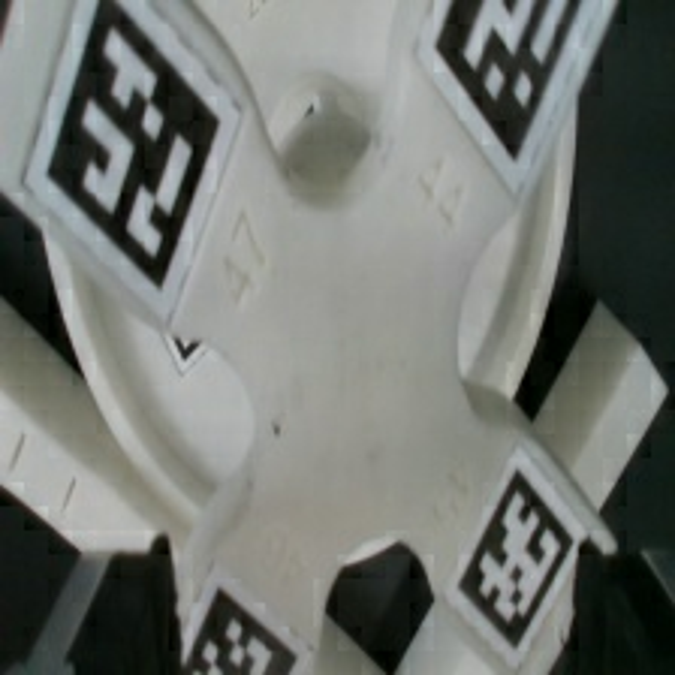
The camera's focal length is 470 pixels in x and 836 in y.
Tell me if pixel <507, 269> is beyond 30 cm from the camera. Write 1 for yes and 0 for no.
0

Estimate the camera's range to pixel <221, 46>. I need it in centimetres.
7.9 cm

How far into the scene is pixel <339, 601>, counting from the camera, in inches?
9.7 in

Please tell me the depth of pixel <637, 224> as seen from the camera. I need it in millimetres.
219 mm

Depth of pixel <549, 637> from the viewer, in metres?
0.115 m

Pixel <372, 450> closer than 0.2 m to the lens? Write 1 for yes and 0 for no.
1

